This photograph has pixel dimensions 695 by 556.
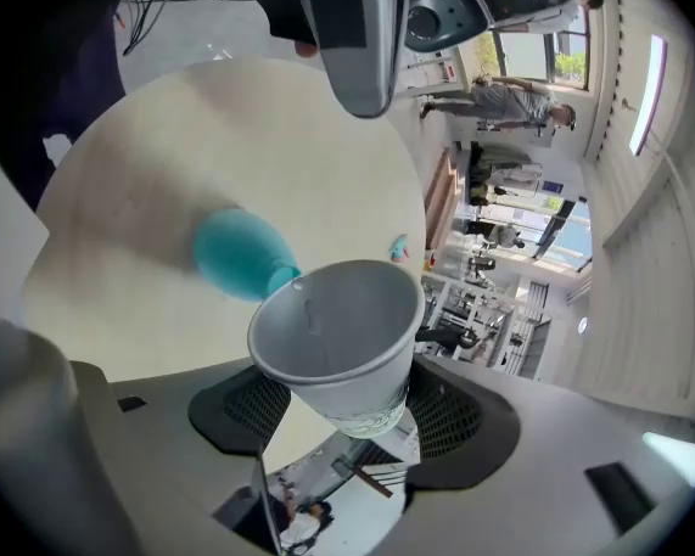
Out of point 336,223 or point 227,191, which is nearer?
point 227,191

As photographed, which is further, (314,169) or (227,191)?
(314,169)

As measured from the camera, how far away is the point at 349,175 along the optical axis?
0.319m

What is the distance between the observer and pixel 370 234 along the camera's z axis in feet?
1.392

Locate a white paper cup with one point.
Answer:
(340, 329)

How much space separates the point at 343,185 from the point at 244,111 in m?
0.203

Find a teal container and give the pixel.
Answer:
[239,252]

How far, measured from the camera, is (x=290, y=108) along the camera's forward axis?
7.46 inches

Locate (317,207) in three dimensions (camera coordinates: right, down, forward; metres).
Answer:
(-0.049, -0.113, 0.281)

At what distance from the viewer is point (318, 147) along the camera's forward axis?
9.72 inches

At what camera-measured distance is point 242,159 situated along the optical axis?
17.1 cm

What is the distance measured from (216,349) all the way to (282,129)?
302mm

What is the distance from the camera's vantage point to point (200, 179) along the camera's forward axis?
0.471 feet

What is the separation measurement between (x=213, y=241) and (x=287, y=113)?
200 millimetres

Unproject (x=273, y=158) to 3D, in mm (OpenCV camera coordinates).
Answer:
(-96, -152, 199)

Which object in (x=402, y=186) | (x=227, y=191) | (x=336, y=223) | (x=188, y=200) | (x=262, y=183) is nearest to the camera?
(x=188, y=200)

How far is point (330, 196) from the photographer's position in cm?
29.7

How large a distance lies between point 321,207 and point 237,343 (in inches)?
9.56

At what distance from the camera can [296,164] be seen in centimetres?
22.8
